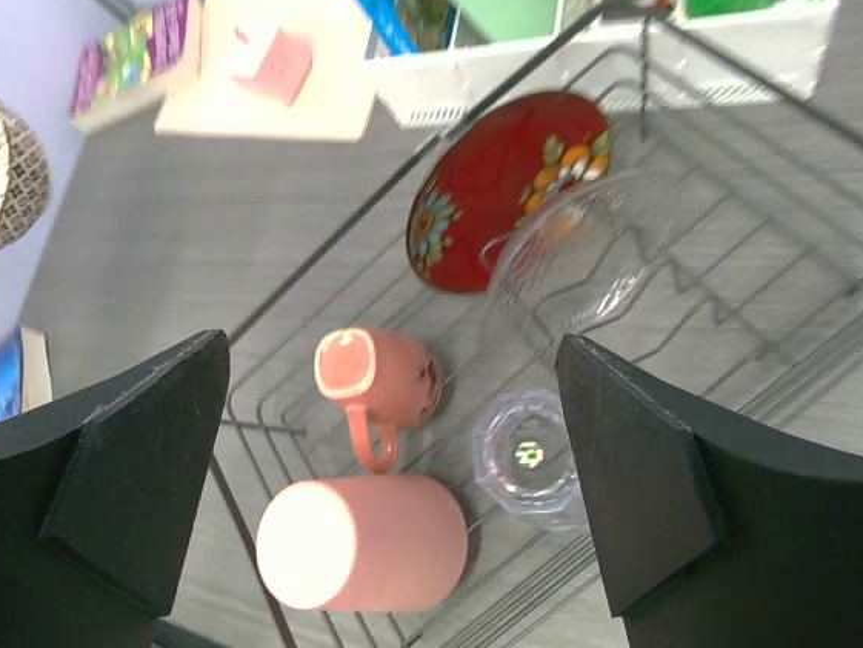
**Question:** Suppose the wrist-camera picture is spun 180 degrees. Of the pink cup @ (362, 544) or the handled pink mug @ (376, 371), which ends up closer to the image's top?
A) the pink cup B) the handled pink mug
**Answer:** A) the pink cup

**Question:** Scanning this photo from bottom to top, which do you reach first, the pink cup or the handled pink mug?
A) the handled pink mug B) the pink cup
**Answer:** B) the pink cup

